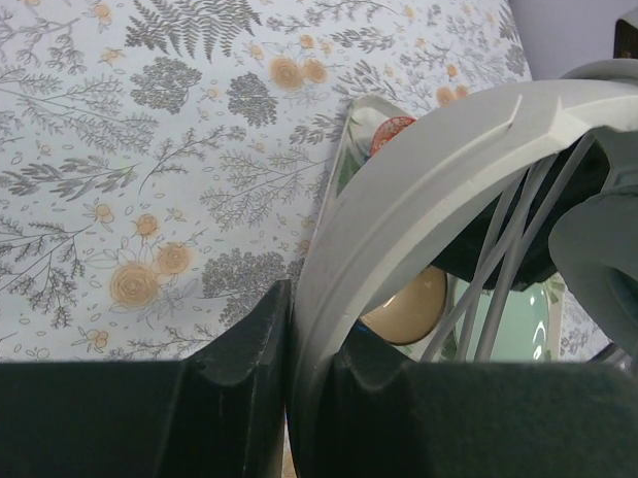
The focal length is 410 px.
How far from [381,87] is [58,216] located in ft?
1.350

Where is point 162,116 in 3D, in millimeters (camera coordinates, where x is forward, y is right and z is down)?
(389, -152, -119)

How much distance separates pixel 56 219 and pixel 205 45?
9.18 inches

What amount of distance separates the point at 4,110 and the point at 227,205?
7.87 inches

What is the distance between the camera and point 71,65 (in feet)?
1.168

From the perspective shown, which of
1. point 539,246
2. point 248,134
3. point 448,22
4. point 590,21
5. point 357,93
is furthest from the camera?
point 590,21

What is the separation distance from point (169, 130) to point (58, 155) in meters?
0.099

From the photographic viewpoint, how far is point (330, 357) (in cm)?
8.5

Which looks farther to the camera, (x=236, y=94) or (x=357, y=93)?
(x=357, y=93)

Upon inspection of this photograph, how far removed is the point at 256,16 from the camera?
462mm

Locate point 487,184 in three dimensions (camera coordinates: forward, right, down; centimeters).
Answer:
(8.4, 3.4, -1.1)

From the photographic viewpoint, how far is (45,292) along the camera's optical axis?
0.319m

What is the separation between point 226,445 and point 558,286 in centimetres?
71.8

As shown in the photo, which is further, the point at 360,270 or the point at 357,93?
the point at 357,93

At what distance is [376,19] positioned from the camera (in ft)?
1.829

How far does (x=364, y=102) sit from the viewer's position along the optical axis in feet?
1.661

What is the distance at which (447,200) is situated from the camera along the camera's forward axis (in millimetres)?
83

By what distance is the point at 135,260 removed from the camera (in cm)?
35.7

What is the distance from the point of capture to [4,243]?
0.311 m

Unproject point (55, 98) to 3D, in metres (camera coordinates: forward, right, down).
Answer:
(0.345, -0.231, -0.123)

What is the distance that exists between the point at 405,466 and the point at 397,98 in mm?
567

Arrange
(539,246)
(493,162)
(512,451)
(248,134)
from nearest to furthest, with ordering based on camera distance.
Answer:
(512,451), (493,162), (539,246), (248,134)

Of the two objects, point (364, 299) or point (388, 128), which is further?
point (388, 128)
